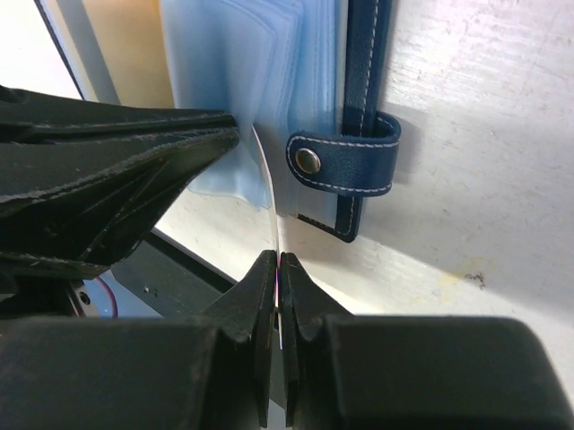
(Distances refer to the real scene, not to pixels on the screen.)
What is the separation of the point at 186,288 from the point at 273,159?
0.22 meters

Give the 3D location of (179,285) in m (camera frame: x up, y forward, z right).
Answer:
(-0.066, 0.327, -0.098)

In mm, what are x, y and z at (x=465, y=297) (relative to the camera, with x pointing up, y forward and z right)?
(-34, 141, 73)

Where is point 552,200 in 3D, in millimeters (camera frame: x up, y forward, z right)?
(4, 103, 79)

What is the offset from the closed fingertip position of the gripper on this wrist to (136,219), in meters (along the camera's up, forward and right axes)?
(0.016, 0.000, -0.060)

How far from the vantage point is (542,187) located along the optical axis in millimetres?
102

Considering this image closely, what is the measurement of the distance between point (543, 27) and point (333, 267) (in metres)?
0.13

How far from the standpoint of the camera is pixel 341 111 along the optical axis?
12.0cm

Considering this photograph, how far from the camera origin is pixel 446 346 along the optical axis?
1.26 inches

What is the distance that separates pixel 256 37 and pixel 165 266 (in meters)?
0.25

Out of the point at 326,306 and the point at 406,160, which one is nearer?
the point at 326,306

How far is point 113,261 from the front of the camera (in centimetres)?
14.8

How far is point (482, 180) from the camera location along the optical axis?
0.11m

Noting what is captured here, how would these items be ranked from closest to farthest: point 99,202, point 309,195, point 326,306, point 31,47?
point 326,306 → point 99,202 → point 309,195 → point 31,47

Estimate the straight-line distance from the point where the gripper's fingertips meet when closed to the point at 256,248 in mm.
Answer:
66

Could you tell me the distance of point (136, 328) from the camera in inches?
1.29

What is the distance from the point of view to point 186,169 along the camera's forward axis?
149 mm

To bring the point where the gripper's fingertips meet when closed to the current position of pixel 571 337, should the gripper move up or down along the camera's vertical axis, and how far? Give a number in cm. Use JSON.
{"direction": "down", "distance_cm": 2.5}

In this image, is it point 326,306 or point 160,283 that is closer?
point 326,306

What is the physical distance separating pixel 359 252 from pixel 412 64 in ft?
0.28

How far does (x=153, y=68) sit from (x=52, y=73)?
0.483 ft

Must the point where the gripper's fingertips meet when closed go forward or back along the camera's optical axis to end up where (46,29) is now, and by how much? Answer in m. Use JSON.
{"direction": "forward", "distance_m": 0.069}

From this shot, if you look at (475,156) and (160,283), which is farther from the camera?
(160,283)

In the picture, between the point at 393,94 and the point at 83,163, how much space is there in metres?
0.10

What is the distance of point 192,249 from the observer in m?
0.27

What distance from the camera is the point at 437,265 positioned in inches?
5.54

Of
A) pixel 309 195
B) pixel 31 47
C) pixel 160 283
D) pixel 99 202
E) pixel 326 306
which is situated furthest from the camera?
pixel 160 283
